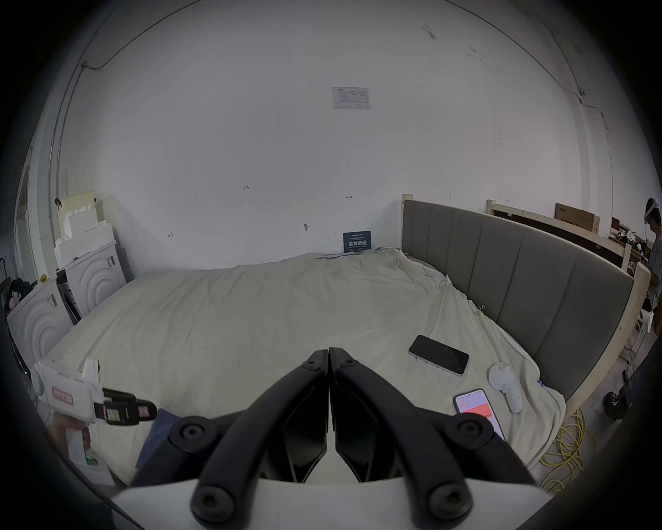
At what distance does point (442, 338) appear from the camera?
444 millimetres

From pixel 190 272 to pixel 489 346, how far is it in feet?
4.983

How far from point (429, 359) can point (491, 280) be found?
29.5 centimetres

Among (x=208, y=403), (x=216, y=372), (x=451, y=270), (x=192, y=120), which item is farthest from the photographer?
(x=192, y=120)

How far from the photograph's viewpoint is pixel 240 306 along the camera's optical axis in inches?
26.77

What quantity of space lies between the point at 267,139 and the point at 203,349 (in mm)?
1088

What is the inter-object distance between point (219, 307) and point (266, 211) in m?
0.647

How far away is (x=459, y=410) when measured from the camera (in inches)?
10.31

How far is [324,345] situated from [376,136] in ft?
3.757

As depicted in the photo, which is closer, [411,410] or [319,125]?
[411,410]

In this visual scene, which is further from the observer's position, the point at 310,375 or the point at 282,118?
the point at 282,118

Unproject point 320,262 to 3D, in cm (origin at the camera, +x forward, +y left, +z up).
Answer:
(105.1, 5.9, 1.7)

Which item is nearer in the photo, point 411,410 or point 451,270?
point 411,410

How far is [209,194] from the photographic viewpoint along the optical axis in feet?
3.326

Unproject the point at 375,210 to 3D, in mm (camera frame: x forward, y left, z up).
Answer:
(1161, -270, 336)

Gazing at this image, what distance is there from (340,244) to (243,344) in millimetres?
863

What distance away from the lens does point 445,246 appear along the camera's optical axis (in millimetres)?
684

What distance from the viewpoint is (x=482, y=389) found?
0.284 metres

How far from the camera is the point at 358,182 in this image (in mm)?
1091

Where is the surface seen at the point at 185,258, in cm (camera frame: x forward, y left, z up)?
(113.5, 102.8, 4.9)

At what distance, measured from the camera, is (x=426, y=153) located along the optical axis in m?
1.042

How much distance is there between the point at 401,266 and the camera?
862mm

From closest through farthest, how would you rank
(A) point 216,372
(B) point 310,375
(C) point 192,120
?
1. (B) point 310,375
2. (A) point 216,372
3. (C) point 192,120
